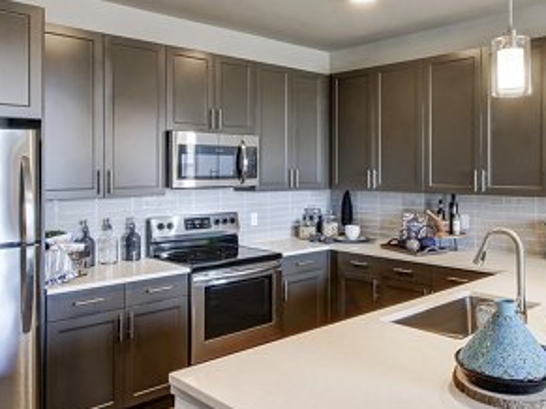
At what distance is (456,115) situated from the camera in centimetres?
363

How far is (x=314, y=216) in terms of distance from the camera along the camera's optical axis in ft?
15.8

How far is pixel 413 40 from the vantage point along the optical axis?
4.19 meters

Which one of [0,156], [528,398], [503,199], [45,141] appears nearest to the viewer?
[528,398]

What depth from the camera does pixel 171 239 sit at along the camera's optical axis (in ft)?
12.9

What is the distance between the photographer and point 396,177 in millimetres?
4073

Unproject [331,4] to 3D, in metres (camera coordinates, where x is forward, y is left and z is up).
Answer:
(3.46, -0.40, 1.34)

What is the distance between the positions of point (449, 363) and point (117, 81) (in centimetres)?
262

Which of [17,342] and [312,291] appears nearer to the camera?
[17,342]

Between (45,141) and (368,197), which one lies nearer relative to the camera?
(45,141)

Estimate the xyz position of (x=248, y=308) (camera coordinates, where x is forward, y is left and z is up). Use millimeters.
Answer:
(3746, 144, -697)

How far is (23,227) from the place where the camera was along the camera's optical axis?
269 cm

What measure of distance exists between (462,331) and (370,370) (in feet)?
3.48

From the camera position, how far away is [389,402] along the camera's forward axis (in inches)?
56.1

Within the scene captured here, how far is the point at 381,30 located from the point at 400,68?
1.26ft

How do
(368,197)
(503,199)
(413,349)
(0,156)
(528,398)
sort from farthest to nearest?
(368,197)
(503,199)
(0,156)
(413,349)
(528,398)

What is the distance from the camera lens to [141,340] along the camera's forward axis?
3.30 metres

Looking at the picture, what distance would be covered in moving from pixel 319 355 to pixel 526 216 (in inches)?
97.4

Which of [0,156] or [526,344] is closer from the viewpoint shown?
[526,344]

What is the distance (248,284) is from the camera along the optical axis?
3715mm

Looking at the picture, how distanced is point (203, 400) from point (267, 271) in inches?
89.4

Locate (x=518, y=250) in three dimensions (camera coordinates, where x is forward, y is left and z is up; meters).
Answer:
(1.89, -0.91, -0.17)

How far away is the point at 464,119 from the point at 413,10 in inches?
33.0
